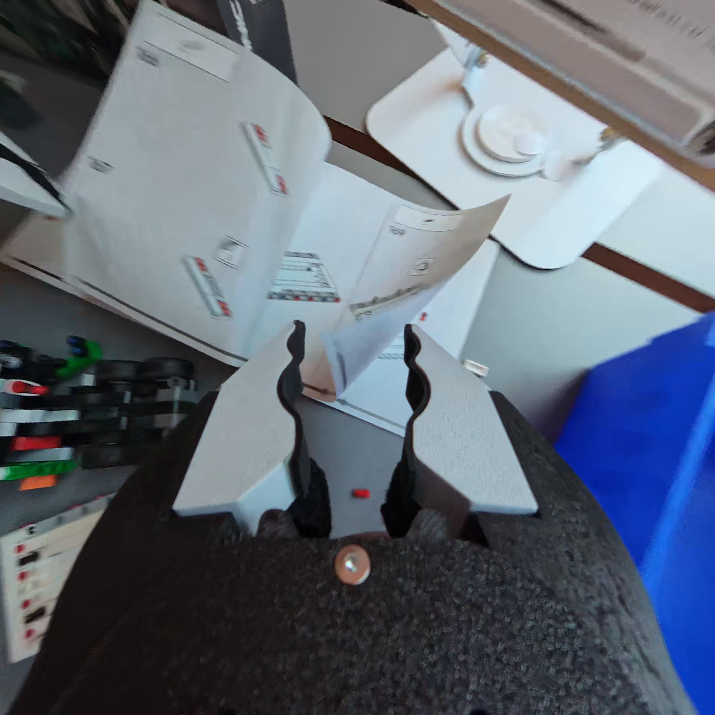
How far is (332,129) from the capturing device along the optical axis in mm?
280

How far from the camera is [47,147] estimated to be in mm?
277

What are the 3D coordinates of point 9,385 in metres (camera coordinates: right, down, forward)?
(-0.202, 0.016, 0.174)

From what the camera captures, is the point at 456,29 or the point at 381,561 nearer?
the point at 381,561

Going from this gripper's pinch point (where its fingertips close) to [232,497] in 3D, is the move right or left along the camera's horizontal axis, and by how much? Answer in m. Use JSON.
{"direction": "left", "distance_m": 0.026}

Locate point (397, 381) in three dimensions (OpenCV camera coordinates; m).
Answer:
(0.030, 0.018, 0.223)

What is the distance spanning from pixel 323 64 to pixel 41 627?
0.49m

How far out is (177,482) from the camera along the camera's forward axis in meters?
0.07

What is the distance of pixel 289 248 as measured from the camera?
9.00 inches

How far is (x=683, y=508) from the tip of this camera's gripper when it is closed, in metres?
0.26

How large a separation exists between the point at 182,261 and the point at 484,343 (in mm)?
214

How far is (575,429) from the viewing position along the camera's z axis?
7.93 inches

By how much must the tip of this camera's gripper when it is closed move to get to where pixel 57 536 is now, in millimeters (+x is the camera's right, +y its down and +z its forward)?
(-193, 131, 42)

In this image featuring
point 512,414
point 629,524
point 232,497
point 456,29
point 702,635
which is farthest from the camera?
point 702,635

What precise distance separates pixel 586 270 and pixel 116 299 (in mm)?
345

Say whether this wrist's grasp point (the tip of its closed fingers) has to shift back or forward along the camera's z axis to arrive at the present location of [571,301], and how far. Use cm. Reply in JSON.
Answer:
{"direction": "forward", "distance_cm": 8.7}

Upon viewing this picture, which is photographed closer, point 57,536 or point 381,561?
point 381,561

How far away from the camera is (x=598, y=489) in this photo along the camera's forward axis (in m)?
0.15

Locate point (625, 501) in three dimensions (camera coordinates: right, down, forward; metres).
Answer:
(0.118, 0.063, 0.132)

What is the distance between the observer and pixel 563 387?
225mm

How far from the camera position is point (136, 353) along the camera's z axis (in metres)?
0.23

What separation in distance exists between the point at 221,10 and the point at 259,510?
0.28 meters

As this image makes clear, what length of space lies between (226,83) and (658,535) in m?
0.30

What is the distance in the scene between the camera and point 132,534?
5.7 cm

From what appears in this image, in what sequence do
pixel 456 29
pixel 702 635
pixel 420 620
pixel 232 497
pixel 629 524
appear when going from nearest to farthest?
pixel 420 620 < pixel 232 497 < pixel 629 524 < pixel 456 29 < pixel 702 635

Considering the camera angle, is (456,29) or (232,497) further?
(456,29)

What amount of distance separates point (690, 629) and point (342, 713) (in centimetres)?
28.9
